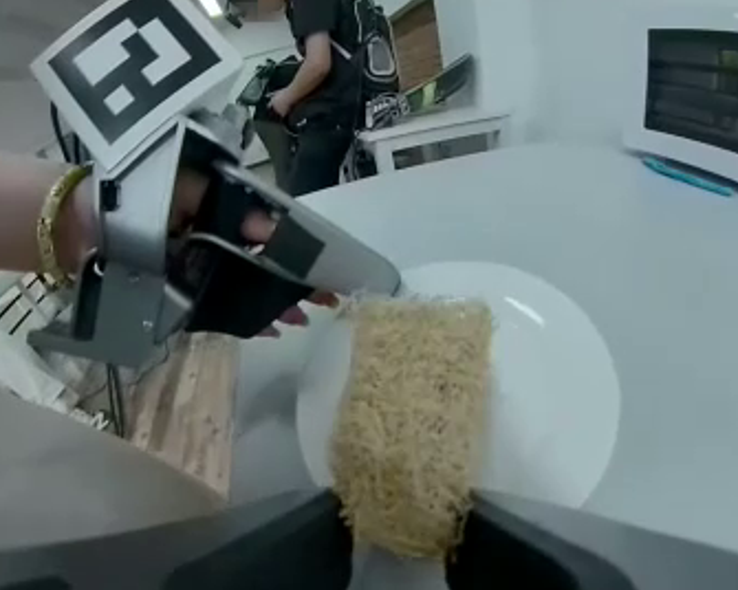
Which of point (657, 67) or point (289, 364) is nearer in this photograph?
point (289, 364)

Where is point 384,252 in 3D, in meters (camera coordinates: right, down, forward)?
(0.015, -0.042, 0.325)

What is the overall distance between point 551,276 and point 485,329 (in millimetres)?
169

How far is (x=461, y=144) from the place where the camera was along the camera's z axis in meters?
1.524

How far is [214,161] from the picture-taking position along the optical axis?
124mm

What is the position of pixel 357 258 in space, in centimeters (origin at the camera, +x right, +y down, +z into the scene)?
(-0.5, -1.8, 15.9)

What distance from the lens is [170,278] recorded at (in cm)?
13.7

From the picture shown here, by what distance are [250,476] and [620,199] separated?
0.450 meters

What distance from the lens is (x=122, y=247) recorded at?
113 millimetres

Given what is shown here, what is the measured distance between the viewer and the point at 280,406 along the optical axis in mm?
190

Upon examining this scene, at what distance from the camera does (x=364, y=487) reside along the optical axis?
8.7 centimetres

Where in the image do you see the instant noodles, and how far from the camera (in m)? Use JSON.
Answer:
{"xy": [408, 403], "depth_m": 0.094}

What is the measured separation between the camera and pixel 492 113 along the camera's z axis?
112.7cm

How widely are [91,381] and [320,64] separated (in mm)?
2032

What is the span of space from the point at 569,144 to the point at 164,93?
0.715m

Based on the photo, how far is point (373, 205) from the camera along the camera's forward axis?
1.476 ft

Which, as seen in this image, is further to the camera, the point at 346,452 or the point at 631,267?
the point at 631,267

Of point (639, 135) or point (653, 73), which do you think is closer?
point (653, 73)
